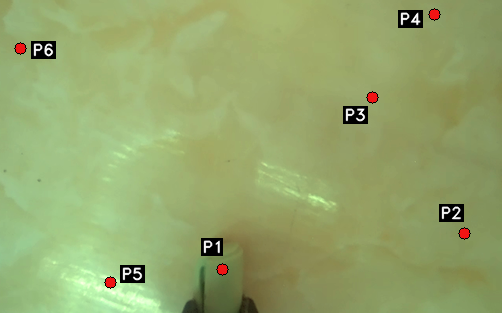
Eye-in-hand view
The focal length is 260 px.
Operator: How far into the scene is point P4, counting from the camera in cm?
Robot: 9.1 centimetres
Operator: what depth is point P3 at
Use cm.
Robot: 9.2 centimetres
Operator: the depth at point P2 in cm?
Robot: 10.2 centimetres
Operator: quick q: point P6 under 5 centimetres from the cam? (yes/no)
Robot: no
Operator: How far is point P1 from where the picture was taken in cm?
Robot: 8.5 centimetres
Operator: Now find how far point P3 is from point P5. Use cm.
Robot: 11.0 centimetres
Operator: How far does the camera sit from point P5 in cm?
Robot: 9.0 centimetres
